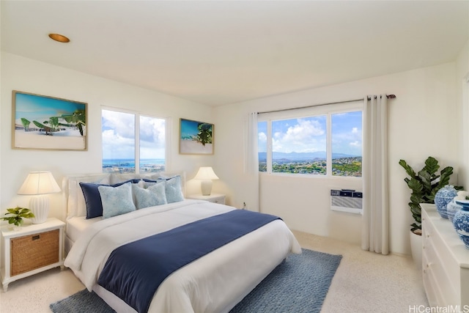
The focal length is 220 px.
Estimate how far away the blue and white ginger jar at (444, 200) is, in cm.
186.4
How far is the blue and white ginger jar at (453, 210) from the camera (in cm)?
165.9
